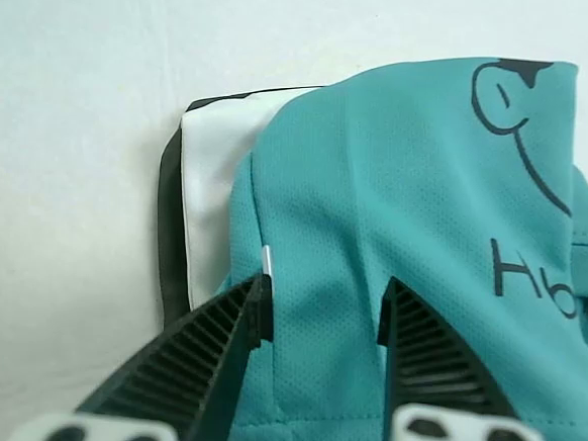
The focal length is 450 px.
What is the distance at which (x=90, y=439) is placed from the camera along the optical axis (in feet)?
0.228

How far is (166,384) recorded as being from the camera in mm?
88

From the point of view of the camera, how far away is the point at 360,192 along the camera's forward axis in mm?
143

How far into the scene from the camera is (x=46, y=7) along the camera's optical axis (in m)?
0.248

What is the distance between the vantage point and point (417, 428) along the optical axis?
7.1cm

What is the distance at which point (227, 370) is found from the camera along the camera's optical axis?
0.099 meters

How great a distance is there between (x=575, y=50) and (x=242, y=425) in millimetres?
276

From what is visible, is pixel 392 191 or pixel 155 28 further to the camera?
pixel 155 28

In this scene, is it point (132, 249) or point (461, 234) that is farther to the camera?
point (132, 249)

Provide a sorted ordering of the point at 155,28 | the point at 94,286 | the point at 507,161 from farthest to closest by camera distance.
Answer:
1. the point at 155,28
2. the point at 94,286
3. the point at 507,161

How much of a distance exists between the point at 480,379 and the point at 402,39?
22.1 cm

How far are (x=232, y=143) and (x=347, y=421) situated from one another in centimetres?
10.8

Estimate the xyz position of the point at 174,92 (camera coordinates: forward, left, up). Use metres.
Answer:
(0.237, 0.062, 0.066)

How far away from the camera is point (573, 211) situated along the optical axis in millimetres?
164

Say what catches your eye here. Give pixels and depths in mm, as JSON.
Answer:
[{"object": "black shirt", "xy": [172, 255], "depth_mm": 194}, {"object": "teal shirt", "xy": [418, 165], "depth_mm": 149}, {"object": "white shirt", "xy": [210, 175], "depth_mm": 181}]

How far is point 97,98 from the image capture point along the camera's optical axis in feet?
0.761

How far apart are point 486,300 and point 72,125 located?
0.662 ft

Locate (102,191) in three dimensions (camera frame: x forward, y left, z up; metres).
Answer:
(0.216, 0.090, 0.014)
